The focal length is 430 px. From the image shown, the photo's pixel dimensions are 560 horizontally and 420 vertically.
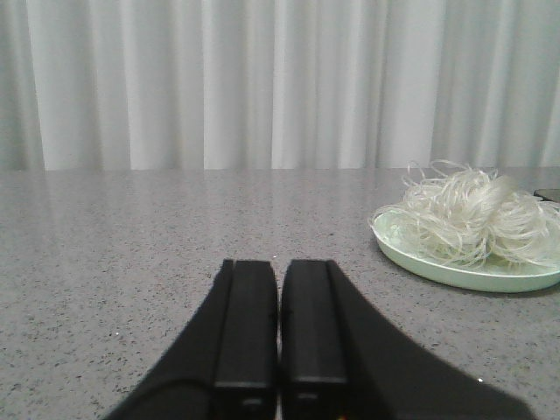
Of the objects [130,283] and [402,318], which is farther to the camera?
[130,283]

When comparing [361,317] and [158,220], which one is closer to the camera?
[361,317]

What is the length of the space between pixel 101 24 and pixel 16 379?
2.079 ft

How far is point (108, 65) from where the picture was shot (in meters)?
0.749

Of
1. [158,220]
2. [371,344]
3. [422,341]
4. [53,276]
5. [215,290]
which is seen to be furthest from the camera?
[158,220]

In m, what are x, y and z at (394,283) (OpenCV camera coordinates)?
(0.098, 0.080, 0.371)

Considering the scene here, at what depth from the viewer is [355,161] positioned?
2.672ft

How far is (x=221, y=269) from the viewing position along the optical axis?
0.109 metres

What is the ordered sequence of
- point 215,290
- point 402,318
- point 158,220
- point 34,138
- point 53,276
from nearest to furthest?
point 215,290 → point 402,318 → point 53,276 → point 158,220 → point 34,138

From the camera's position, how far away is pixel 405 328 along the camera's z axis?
30.5 cm

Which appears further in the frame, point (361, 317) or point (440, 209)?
point (440, 209)

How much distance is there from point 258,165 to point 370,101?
24.3 cm

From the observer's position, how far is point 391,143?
828 millimetres

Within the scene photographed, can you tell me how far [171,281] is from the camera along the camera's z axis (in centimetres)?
37.1

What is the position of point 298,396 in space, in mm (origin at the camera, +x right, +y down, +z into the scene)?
(3, 36, 75)

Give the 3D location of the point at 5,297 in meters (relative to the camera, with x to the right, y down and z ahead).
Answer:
(-0.219, 0.085, 0.345)

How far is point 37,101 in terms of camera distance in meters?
0.751

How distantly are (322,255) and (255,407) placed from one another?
1.175ft

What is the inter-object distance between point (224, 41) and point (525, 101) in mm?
573

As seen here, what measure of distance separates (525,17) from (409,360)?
887 mm

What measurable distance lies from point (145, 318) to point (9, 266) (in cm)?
17.5

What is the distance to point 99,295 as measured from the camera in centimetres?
34.9

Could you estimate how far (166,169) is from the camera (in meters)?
0.803
